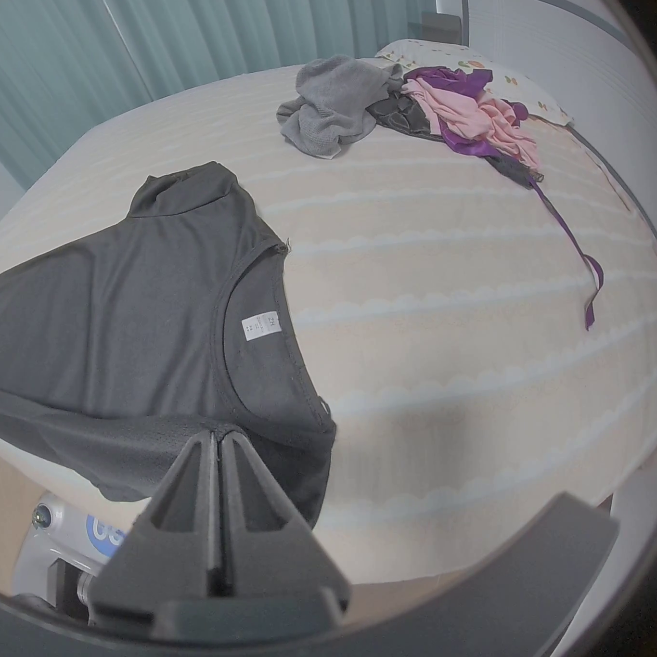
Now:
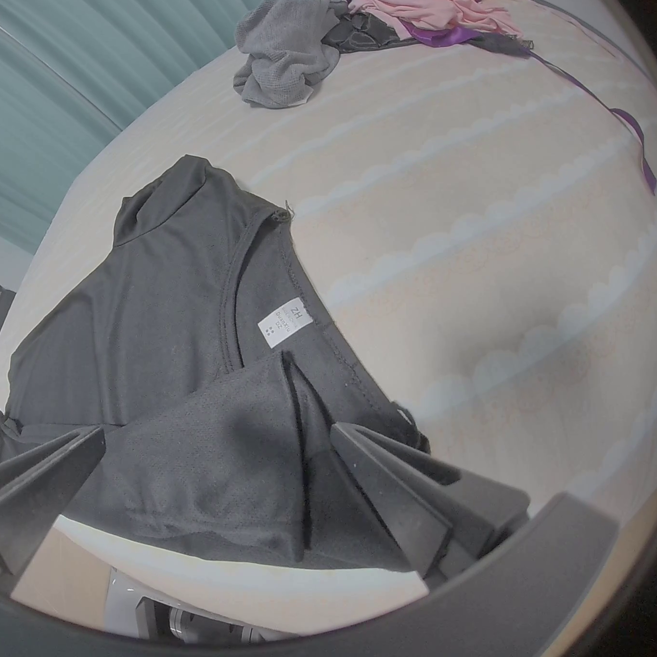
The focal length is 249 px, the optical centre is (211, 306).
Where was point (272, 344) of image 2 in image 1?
[248, 338]
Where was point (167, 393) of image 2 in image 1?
[155, 353]
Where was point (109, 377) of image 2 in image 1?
[101, 328]
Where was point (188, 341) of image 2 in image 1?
[183, 317]
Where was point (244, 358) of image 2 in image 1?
[225, 342]
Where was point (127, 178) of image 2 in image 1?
[152, 154]
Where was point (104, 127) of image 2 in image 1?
[137, 87]
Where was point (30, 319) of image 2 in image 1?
[14, 252]
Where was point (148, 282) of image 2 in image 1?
[156, 260]
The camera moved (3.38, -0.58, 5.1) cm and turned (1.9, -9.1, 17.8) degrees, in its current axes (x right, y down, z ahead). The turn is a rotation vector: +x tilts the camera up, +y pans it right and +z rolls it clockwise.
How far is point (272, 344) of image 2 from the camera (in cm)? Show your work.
Same point in image 1: (248, 338)
Lens distortion: small
With the camera's turn undone = (248, 338) rotated by (-1.9, 9.1, -17.8) degrees = (299, 328)
Parallax in x = 299 - 272 = 27 px
Pixels from centre = 299 - 211 = 88 px
Depth = (focal length × move right - pixels from centre × move ahead) / parallax = (249 × 3.38 - 88 × 5.1) / 27 = (841.62 - 448.8) / 27 = 392.82 / 27 = 14.5 cm
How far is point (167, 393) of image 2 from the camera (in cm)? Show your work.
Same point in image 1: (155, 353)
Lens distortion: small
With the camera's turn undone = (155, 353) rotated by (-1.9, 9.1, -17.8) degrees = (213, 369)
Parallax in x = 213 - 167 = 46 px
Pixels from centre = 213 - 211 = 2 px
Depth = (focal length × move right - pixels from centre × move ahead) / parallax = (249 × 3.38 - 2 × 5.1) / 46 = (841.62 - 10.2) / 46 = 831.42 / 46 = 18.1 cm
